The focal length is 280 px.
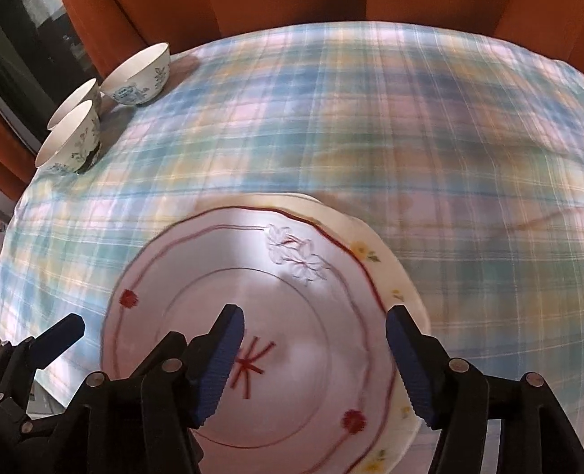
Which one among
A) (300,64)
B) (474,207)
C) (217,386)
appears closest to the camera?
(217,386)

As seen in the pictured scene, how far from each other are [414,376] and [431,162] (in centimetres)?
19.7

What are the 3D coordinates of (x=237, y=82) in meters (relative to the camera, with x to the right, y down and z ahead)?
(-0.077, -0.205, 0.326)

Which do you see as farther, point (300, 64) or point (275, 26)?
point (275, 26)

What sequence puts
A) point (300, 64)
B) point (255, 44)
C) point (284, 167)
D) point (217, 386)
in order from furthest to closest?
point (255, 44)
point (300, 64)
point (284, 167)
point (217, 386)

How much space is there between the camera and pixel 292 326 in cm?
15.5

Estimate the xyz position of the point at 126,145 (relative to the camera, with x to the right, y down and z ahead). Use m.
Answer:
(-0.230, -0.125, 0.319)

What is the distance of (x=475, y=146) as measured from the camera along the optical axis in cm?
21.5

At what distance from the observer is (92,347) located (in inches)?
7.92

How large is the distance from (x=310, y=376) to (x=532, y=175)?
26.4 centimetres

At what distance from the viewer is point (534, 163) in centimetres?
19.1

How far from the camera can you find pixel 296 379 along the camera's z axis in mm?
142

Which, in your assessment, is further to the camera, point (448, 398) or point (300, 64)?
point (300, 64)

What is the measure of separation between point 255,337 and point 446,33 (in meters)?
0.488

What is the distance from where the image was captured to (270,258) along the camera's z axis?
16.4 cm

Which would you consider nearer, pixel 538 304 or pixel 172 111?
pixel 538 304

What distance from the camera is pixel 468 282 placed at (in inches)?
6.60

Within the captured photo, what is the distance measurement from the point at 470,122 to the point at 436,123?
0.042 metres

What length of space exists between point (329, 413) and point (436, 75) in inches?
14.58

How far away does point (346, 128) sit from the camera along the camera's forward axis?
0.821 ft

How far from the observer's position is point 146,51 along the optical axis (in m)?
0.338

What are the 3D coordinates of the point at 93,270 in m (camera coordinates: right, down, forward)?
(-0.213, 0.035, 0.239)

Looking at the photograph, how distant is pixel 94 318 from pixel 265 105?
11.48 inches
